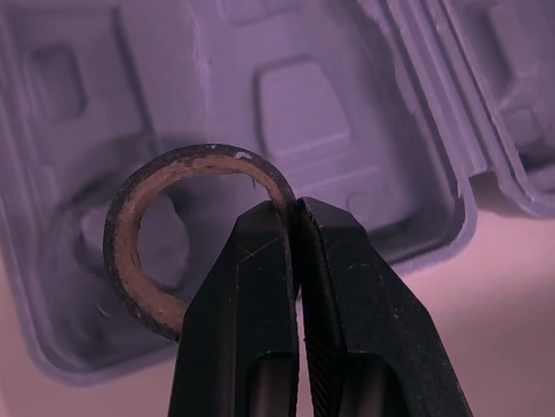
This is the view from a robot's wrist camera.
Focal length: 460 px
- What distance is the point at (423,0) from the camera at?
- 13.4 cm, roughly.
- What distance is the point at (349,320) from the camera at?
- The point at (349,320) sits about 6.4 cm away.
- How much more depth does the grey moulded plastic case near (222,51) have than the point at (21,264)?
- 2.5 cm.
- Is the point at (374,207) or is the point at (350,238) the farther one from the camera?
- My answer is the point at (374,207).
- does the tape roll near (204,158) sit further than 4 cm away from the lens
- yep
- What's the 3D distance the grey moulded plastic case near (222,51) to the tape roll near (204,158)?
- Somewhere around 6.2 cm.
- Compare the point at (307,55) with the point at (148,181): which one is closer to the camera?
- The point at (148,181) is in front.
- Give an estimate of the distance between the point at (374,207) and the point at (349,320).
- It comes to 7.8 cm.
